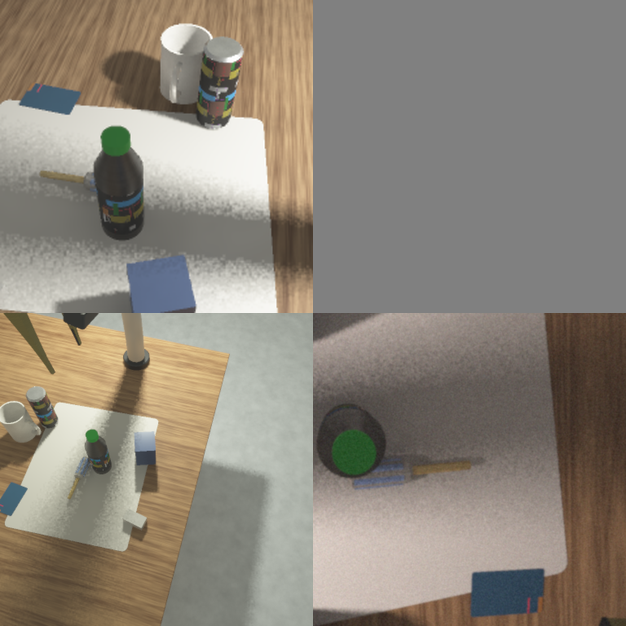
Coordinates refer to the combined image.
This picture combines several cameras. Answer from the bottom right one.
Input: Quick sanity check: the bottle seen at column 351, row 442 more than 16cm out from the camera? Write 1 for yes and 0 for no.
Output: 1
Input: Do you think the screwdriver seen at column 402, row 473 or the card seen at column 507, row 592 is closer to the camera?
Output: I'd say the screwdriver.
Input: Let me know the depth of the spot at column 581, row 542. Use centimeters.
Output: Close to 57.1cm.
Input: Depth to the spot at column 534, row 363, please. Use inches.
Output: The spot at column 534, row 363 sits about 20.3in away.
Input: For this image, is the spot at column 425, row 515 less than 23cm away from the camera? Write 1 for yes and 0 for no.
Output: 0
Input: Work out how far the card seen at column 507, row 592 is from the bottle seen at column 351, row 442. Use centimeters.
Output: Straight line: 31.1cm.
